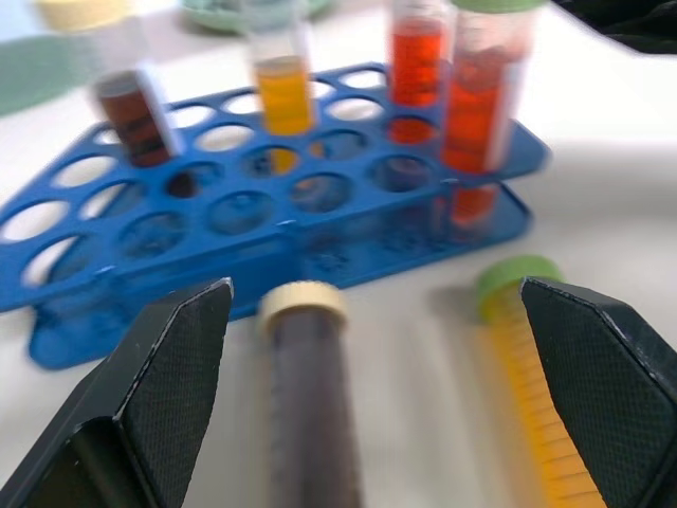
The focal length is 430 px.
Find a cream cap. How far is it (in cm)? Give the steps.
Position in the image: (307, 293)
Endpoints: (259, 311), (343, 301)
Span in the image = √((343 - 259)² + (311 - 301)²) = 85 px
Real span ≈ 3.3 cm
Distance = focal length · real span / span in the image = 430 · 3.3 / 85 = 16.7 cm
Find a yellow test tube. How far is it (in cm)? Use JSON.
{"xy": [273, 21], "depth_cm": 18.1}
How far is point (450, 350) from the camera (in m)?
0.174
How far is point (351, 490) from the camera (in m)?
0.122
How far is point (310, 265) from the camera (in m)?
0.209
